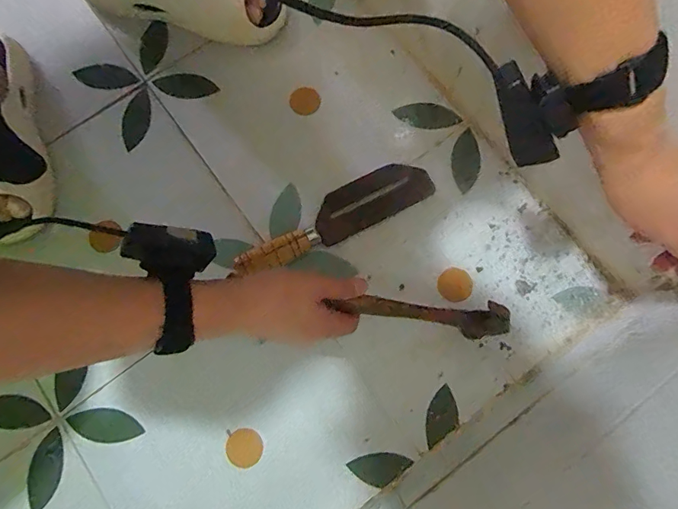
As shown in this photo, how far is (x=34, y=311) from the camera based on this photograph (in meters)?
0.295

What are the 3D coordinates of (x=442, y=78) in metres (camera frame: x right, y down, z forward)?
(0.130, -0.221, 0.552)

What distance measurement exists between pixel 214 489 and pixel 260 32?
54.7 centimetres

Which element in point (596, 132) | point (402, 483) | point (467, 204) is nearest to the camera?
point (596, 132)

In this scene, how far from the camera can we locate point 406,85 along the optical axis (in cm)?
56.4

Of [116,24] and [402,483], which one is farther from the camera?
[116,24]

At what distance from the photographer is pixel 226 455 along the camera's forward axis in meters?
0.481

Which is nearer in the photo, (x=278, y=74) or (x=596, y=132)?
(x=596, y=132)

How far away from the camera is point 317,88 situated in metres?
0.575

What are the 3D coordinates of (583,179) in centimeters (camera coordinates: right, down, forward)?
(25.5, -7.8, 45.7)

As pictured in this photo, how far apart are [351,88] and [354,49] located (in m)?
0.055

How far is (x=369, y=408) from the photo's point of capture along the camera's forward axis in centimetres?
48.6

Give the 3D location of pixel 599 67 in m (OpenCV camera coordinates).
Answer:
(0.156, -0.112, 0.262)

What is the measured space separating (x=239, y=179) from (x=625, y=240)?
17.29 inches

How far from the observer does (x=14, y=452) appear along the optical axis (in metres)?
0.695

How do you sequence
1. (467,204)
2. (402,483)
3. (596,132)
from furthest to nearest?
(467,204) > (402,483) > (596,132)

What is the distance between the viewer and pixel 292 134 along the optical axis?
0.567 metres

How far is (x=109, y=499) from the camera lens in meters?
0.469

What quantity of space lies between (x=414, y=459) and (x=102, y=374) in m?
0.364

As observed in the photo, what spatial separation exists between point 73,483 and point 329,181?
0.444 metres

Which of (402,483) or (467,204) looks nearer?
(402,483)

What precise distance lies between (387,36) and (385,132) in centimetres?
13.4

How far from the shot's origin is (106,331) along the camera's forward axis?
31.9 cm
